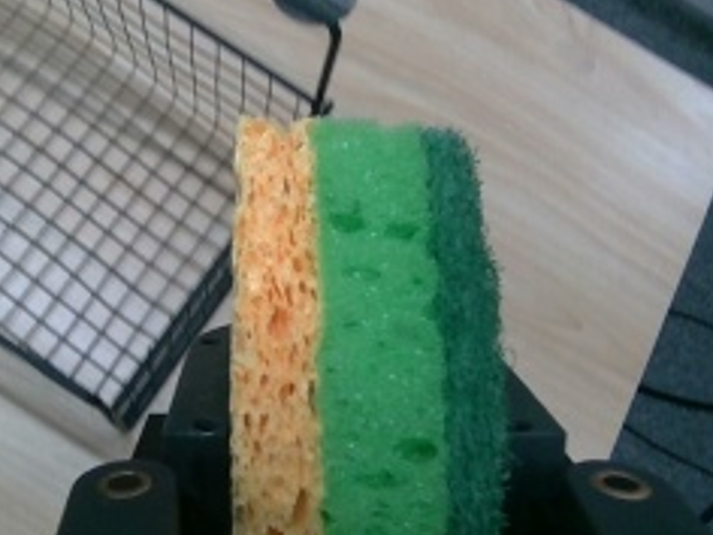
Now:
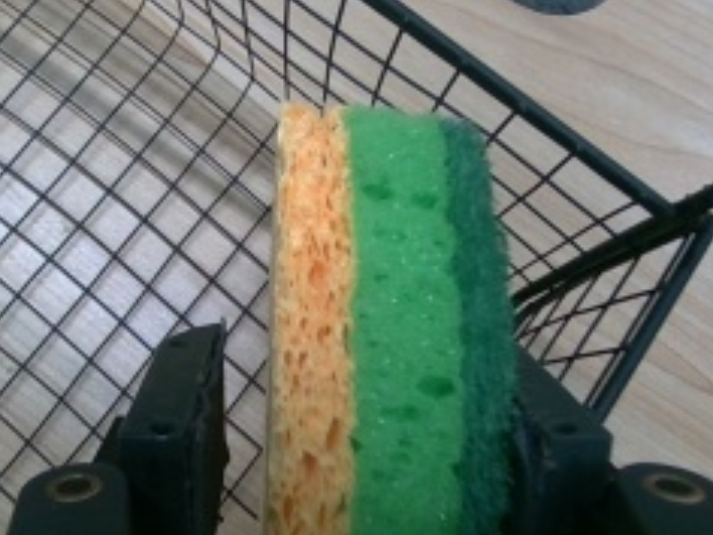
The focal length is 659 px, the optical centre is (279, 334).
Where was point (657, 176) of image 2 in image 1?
[379, 116]
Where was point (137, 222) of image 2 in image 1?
[74, 148]
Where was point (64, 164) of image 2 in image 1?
[29, 117]
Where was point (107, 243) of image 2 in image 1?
[56, 160]
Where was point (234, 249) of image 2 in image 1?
[131, 161]
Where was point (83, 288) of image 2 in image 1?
[43, 184]
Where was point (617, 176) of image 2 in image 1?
[292, 88]
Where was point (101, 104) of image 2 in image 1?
[49, 83]
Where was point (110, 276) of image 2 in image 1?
[59, 178]
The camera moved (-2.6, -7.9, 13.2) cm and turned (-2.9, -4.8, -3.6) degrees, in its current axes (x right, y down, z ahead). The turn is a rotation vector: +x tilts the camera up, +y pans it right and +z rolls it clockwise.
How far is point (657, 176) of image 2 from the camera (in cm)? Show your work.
Same point in image 1: (379, 116)
Lens distortion: small
With the camera's turn undone = (379, 116) rotated by (2.9, 4.8, 3.6) degrees = (454, 83)
Parallax in x = 454 − 657 = -203 px
Pixels from centre = 454 − 279 = 175 px
Depth = (focal length × move right − pixels from centre × move ahead) / parallax = (659 × (-2.6) − 175 × 13.2) / (-203) = (-1713.4 − 2310) / (-203) = -4023.4 / (-203) = 19.8 cm
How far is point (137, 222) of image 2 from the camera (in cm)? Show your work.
Same point in image 1: (74, 148)
Lens distortion: small
With the camera's turn undone = (74, 148) rotated by (2.9, 4.8, 3.6) degrees = (143, 105)
Parallax in y = 105 − 222 = -117 px
Pixels from centre = 105 − 334 = -229 px
Depth = (focal length × move down − pixels from centre × move ahead) / parallax = (659 × (-7.9) − (-229) × 13.2) / (-117) = (-5206.1 − (-3022.8)) / (-117) = -2183.3 / (-117) = 18.7 cm
